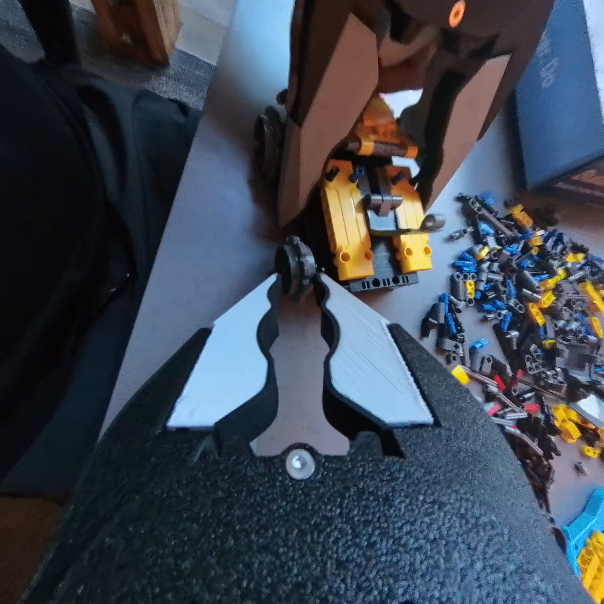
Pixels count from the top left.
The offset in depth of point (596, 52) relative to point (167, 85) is -63 centimetres.
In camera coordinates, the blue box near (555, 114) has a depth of 22 centimetres.
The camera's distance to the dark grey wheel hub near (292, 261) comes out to 14 centimetres.
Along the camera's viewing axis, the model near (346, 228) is 15 centimetres out.
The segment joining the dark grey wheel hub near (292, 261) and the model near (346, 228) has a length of 4 centimetres.
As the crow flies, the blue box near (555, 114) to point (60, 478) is 52 centimetres.
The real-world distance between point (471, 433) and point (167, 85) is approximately 120 centimetres.
